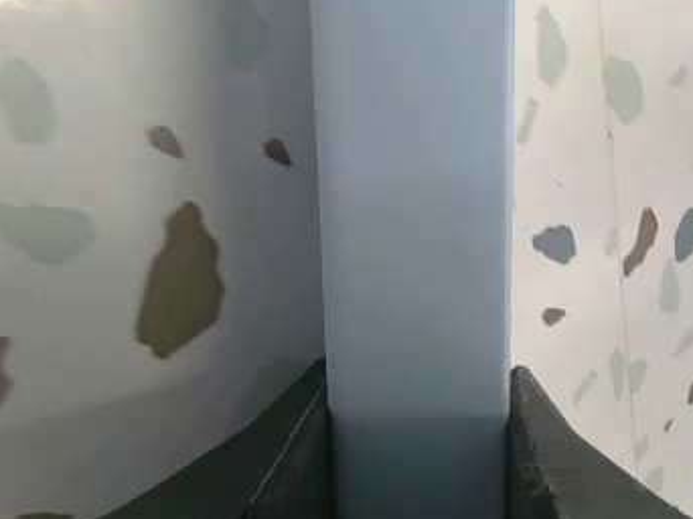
**distance from camera to the surface at (558, 453)? A rough figure will do.**
Somewhere near 10cm.

**The surface at (558, 497) is how far from the camera? A rough figure will do.**
8cm.

**Work out how far the surface at (649, 513) is from the camera's viewpoint. A rough figure will do.**
About 8cm.

**Measured from the camera, is the surface at (416, 461) farther than the surface at (556, 256)? True or false?**
False.

**Report the depth value at the surface at (655, 47). A rough figure will do.**
Depth: 19cm.

